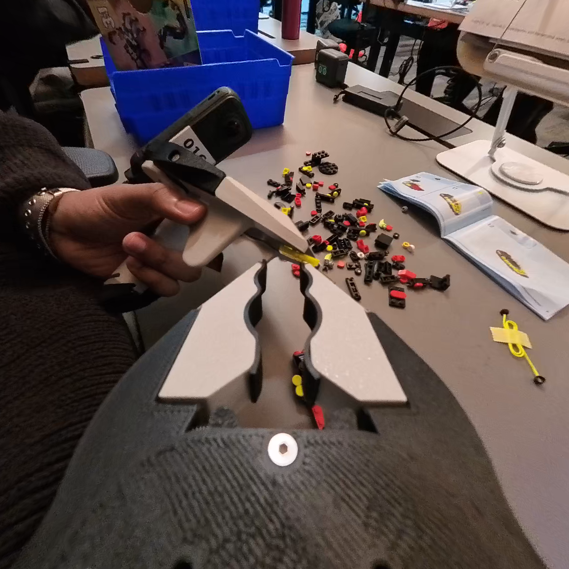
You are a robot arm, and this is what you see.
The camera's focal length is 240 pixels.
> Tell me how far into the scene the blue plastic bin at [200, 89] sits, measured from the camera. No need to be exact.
Somewhere near 37 cm.
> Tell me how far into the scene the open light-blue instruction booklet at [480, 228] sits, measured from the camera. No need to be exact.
Somewhere near 32 cm.
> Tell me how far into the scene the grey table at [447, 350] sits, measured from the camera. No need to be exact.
Somewhere near 22 cm.
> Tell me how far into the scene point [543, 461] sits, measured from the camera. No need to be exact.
Somewhere near 18 cm.
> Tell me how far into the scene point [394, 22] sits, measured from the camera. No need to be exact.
Somewhere near 160 cm.
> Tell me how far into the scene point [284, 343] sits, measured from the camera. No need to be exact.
Somewhere near 22 cm.
